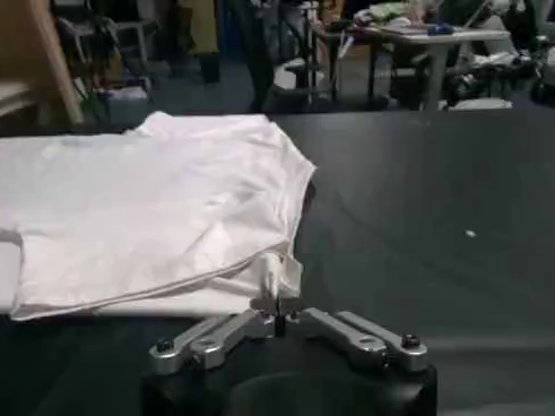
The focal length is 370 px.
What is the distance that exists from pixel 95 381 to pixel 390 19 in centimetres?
233.2

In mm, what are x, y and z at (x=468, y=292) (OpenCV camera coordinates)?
(119, 53, 234)

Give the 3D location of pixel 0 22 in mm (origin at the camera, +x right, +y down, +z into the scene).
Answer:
(-987, -662, 1255)

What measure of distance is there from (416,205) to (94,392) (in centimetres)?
27.9

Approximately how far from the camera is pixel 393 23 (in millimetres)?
2017

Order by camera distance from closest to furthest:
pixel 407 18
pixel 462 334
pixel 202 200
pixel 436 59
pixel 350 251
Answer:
pixel 462 334 < pixel 350 251 < pixel 202 200 < pixel 436 59 < pixel 407 18

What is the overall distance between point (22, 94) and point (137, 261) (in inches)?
41.67

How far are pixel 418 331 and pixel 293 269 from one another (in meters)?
0.08

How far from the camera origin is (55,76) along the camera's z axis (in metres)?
1.01

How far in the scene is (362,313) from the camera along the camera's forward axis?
0.724ft

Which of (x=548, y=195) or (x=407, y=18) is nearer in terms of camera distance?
(x=548, y=195)

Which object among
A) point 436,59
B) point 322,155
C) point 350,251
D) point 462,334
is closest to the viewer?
point 462,334

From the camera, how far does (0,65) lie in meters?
1.31

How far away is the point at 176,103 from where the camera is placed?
167.90 inches

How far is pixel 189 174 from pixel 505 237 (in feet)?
0.96

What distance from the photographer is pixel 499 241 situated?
27.9 centimetres

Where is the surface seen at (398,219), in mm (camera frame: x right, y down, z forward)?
(99, 10, 308)

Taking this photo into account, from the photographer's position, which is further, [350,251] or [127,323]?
[350,251]

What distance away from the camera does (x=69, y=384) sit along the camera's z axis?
18.2 cm

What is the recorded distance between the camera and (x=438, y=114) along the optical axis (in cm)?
55.8

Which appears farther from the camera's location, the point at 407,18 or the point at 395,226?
the point at 407,18

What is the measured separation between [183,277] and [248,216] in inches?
3.15

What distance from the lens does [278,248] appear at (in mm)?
256
